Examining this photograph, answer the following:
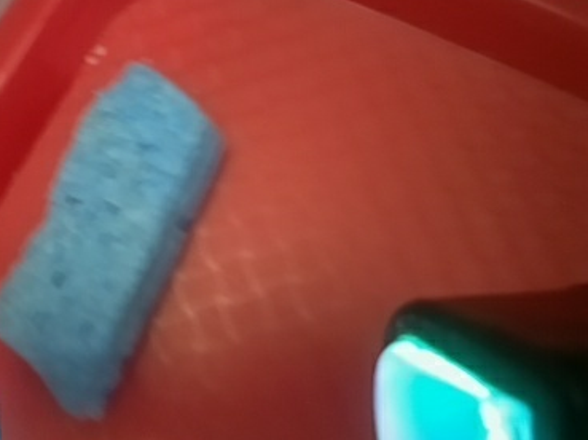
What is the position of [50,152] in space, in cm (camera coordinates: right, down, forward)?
(-5.9, -1.7, 12.1)

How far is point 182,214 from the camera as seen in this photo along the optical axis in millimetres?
108

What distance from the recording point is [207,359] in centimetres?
11.5

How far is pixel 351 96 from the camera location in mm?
130

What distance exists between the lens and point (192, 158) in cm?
10.5

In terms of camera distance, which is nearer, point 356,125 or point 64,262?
point 64,262

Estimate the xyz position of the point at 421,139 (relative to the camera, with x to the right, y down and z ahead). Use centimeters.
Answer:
(3.0, -1.9, 13.0)

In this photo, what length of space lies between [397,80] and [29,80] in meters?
0.089

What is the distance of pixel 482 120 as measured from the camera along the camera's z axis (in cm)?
13.2

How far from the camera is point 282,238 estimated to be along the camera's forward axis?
4.80 inches

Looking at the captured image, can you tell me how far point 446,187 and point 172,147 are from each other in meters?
0.064

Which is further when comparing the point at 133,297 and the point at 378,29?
the point at 378,29

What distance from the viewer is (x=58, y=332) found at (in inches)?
3.77

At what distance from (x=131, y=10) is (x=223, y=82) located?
0.107 ft

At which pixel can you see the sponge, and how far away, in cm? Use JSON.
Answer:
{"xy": [105, 235], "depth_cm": 9.9}

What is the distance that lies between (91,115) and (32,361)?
1.99 inches

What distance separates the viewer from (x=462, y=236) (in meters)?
0.126

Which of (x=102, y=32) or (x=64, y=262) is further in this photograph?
(x=102, y=32)
